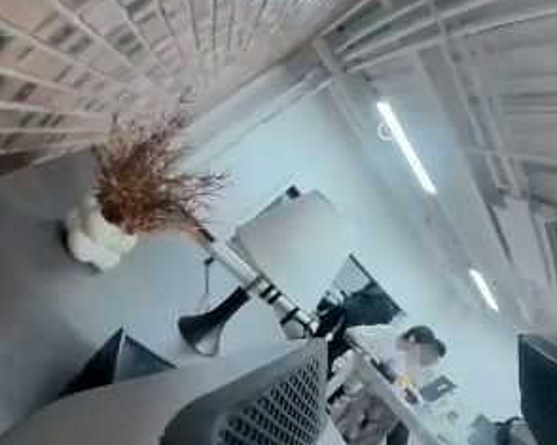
Prompt: I need to know which of point column 451, row 343 and point column 546, row 245 is farther from the camera.
A) point column 546, row 245 B) point column 451, row 343
Response: B)

Prompt: the depth at point column 431, row 279?
A) 33.5 feet B) 16.0 feet
Response: B)

Prompt: What's the distance from my viewpoint to point column 171, row 71?
A) 2.3 feet B) 3.3 feet C) 1.6 feet
Response: B)

